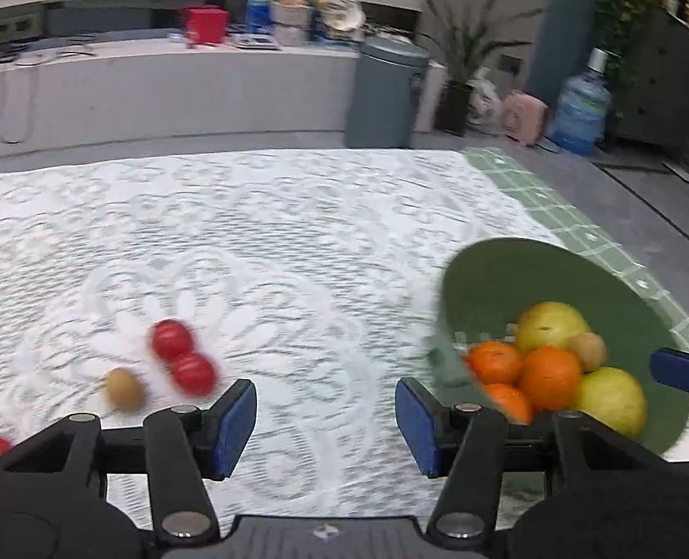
How far back from the lens is the spot at <223, 97>?
Answer:
57.1 inches
If you measured straight from the spot at <625, 362> to the spot at <624, 267> with a ruler, what would you get?
Answer:
9.9 inches
Camera distance of the spot at <625, 362>?
Answer:
12.2 inches
